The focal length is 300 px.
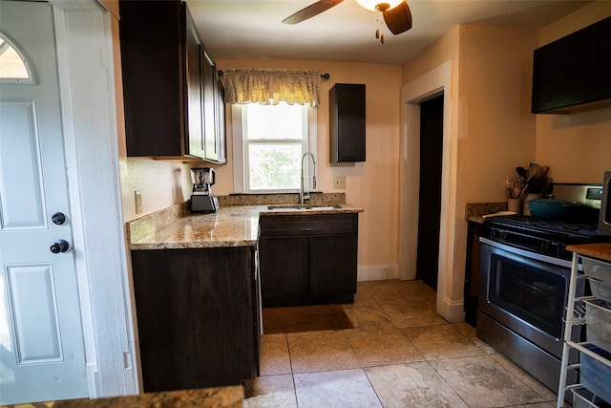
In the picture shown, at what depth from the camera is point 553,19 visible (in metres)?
2.31

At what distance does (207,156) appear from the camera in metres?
2.09

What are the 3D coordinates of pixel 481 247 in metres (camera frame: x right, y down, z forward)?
(1.30, 0.32, 2.23)

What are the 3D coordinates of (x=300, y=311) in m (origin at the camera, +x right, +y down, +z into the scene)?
(-0.05, 0.98, 2.77)

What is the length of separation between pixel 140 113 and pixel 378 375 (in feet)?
6.72

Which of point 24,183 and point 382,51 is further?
point 382,51

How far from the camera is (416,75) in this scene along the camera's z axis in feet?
9.94

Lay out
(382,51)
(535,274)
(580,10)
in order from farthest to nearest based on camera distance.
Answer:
(382,51) > (580,10) > (535,274)

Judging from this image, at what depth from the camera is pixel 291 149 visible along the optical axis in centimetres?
329

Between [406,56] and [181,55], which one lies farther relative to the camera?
[406,56]

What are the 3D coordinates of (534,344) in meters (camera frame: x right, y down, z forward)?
(1.37, 0.84, 1.81)

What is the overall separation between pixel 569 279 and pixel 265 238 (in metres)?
2.08

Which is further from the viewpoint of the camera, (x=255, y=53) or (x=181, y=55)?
(x=255, y=53)

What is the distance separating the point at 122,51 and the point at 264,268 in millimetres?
1896

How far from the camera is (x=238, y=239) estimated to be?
162cm

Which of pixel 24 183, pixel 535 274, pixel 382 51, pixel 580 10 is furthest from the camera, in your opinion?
pixel 382 51

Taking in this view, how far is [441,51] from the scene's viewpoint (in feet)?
8.50

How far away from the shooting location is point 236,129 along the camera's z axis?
3.17 meters

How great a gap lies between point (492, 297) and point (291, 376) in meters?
1.48

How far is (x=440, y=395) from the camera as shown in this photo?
172 centimetres

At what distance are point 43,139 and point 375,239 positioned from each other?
2976 millimetres

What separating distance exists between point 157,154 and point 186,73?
46 cm

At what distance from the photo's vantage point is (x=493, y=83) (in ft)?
7.91
